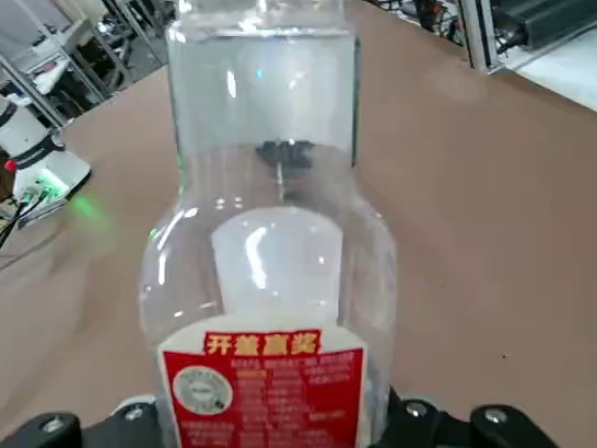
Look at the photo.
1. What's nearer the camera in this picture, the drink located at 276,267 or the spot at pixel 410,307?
The drink located at 276,267
